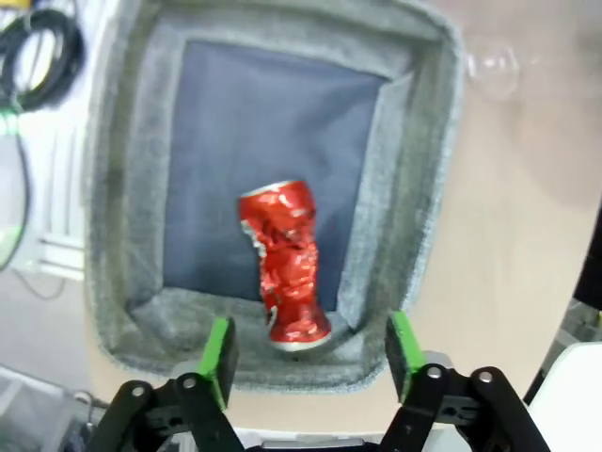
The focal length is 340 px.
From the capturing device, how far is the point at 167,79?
0.235 metres

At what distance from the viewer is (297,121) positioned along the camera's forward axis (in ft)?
0.849

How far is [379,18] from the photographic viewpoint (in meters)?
0.194

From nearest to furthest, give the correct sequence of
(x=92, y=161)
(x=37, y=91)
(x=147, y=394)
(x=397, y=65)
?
(x=147, y=394), (x=92, y=161), (x=397, y=65), (x=37, y=91)

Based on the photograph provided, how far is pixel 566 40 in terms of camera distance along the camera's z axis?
0.921ft

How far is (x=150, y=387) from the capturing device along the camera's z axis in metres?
0.092

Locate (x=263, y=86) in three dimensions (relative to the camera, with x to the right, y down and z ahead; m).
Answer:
(-0.029, -0.114, 0.248)

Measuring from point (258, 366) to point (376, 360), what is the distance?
0.094m

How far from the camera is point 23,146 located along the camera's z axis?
330 mm

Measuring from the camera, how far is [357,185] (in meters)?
0.277

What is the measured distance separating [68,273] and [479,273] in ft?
1.731

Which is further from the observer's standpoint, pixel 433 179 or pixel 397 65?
pixel 397 65

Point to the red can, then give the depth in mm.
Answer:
[288, 265], 232 mm

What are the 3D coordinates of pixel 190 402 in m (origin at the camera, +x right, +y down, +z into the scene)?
(-0.032, 0.049, 0.086)

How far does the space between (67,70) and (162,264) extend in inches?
11.46

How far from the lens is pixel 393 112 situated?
258 millimetres

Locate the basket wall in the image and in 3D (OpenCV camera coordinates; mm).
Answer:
[404,189], at (79, -33, 253)

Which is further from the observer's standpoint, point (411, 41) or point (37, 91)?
point (37, 91)

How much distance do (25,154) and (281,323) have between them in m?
0.398
